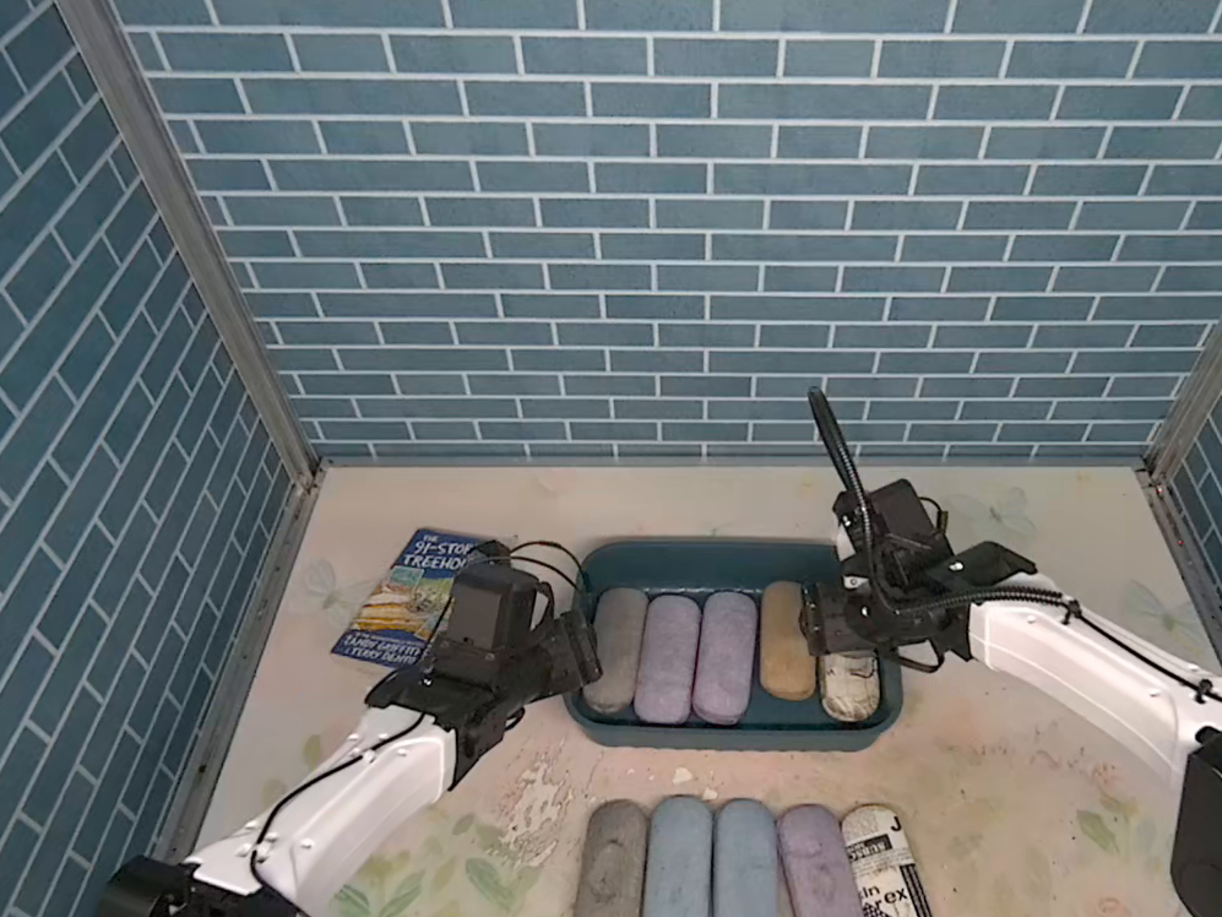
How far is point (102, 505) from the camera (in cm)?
85.3
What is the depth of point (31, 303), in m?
0.762
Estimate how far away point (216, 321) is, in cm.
105.8
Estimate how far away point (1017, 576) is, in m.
0.638
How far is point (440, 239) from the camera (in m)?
1.015
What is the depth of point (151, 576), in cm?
92.3
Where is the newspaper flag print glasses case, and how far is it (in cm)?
(895, 912), 82.8 cm
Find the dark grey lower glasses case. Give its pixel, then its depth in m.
(607, 916), 0.824 m
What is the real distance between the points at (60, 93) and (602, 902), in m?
0.879
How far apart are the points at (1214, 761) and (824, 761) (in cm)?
52.2
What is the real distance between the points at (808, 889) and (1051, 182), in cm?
76.8
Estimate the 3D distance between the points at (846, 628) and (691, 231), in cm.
48.3
